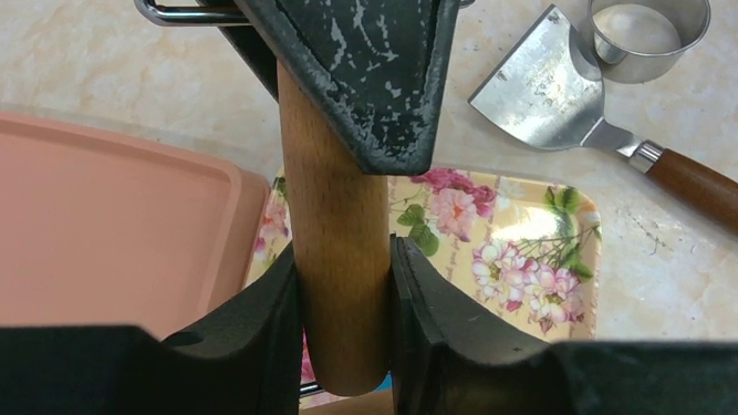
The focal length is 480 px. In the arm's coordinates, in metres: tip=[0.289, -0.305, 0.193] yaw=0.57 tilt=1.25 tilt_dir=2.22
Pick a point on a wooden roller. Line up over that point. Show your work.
Wooden roller: at (338, 198)
Spot straight below the gripper: (354, 249)
Offset right in the image ≈ 0.009 m (measured in the arm's xy plane; from this camera angle, the point appears left of the landing spot)
Offset up in the image ≈ -0.001 m
Image right, in the arm's axes = (cos(yaw), sin(yaw)) = (cos(0.57), sin(0.57)) = (0.842, 0.540)
Image up, in the arm's axes = (-sin(yaw), cos(yaw)) = (-0.540, 0.842)
Move = offset right * image right + offset up * image up = 0.009 * (0.842, 0.540) + (-0.001) * (-0.540, 0.842) = (0.008, 0.004) m
Goal = tip + move = (0.289, -0.305) + (0.008, 0.004) = (0.297, -0.301) m
Distance to move = sqrt(0.008^2 + 0.004^2) = 0.009 m
Lined up before the move (within 0.02 m)? 0.009 < 0.02, so yes
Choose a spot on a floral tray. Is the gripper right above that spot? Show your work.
Floral tray: at (503, 231)
Spot straight below the gripper: (354, 249)
Offset right in the image ≈ 0.057 m
Offset up in the image ≈ 0.048 m
Image right, in the arm's axes = (cos(yaw), sin(yaw)) = (cos(0.57), sin(0.57)) = (0.842, 0.540)
Image up, in the arm's axes = (-sin(yaw), cos(yaw)) = (-0.540, 0.842)
Move = offset right * image right + offset up * image up = 0.057 * (0.842, 0.540) + 0.048 * (-0.540, 0.842) = (0.022, 0.071) m
Goal = tip + move = (0.289, -0.305) + (0.022, 0.071) = (0.311, -0.234) m
Distance to move = sqrt(0.022^2 + 0.071^2) = 0.074 m
Lined up (within 0.02 m)? 0.074 >= 0.02, so no
